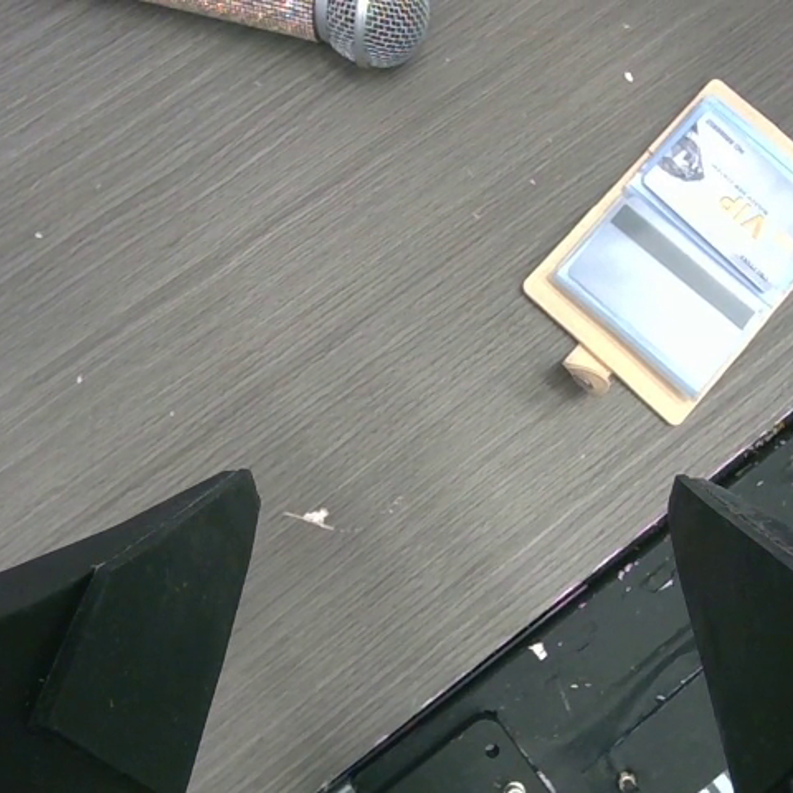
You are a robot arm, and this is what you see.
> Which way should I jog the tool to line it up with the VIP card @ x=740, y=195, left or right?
right
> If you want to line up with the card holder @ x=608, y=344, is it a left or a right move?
right
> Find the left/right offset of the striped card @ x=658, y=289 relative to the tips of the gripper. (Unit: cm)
right by 9.5 cm
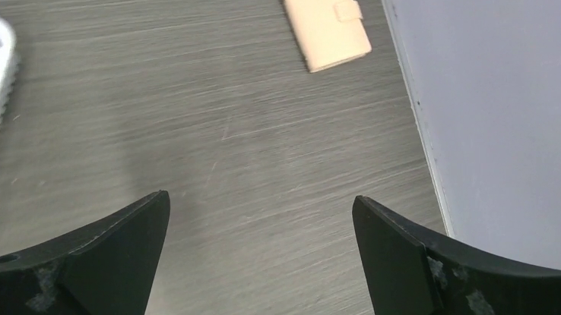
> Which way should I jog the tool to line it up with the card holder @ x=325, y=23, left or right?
right
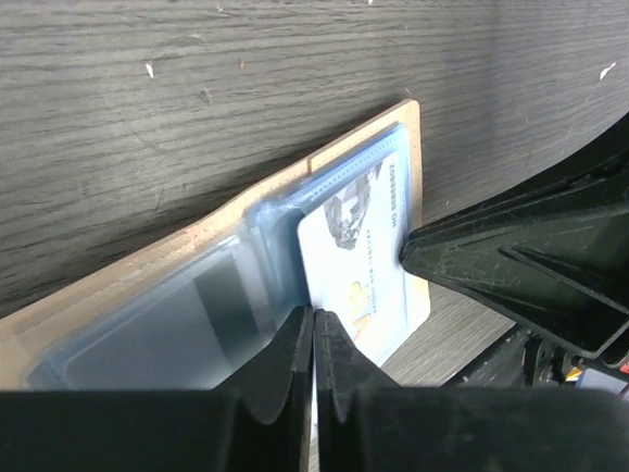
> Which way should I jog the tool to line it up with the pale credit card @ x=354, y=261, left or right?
right
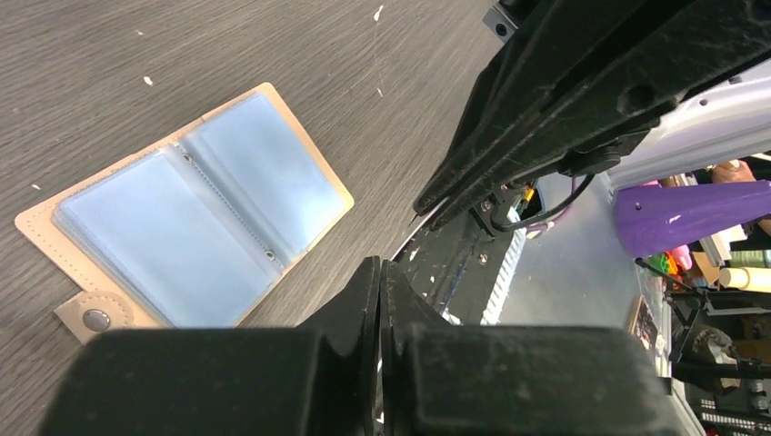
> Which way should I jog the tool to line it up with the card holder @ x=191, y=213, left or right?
left
